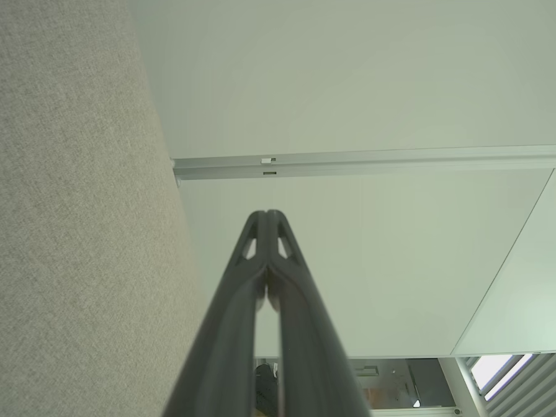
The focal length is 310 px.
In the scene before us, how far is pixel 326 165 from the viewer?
75.7cm

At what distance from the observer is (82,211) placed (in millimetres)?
186

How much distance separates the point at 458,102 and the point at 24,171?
2.515 feet

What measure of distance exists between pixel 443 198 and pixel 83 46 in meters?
0.862

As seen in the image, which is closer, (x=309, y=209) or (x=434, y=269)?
(x=309, y=209)

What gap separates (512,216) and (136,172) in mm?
989

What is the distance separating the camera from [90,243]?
0.192 metres

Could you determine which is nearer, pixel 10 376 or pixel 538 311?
pixel 10 376

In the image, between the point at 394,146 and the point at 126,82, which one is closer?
the point at 126,82

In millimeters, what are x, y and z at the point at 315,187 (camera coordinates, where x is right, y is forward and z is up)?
(98, 801, 56)

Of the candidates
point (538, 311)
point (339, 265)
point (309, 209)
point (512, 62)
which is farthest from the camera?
point (538, 311)

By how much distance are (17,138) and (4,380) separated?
117 millimetres

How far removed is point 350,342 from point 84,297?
1.242 meters

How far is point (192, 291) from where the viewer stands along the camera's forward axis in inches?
17.10

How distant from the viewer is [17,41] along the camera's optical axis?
5.36 inches

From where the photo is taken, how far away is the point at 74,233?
17.6 centimetres

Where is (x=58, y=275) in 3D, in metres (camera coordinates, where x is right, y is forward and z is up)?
(-0.126, 0.163, -0.039)

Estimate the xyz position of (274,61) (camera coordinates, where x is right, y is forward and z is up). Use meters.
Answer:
(-0.007, 0.598, 0.295)

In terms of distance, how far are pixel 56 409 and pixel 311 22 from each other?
64.1 centimetres

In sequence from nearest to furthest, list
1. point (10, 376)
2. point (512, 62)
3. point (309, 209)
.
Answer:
point (10, 376), point (512, 62), point (309, 209)

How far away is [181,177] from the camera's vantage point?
76.0 centimetres

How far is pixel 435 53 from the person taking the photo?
60.2 centimetres

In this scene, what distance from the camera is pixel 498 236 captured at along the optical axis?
911mm
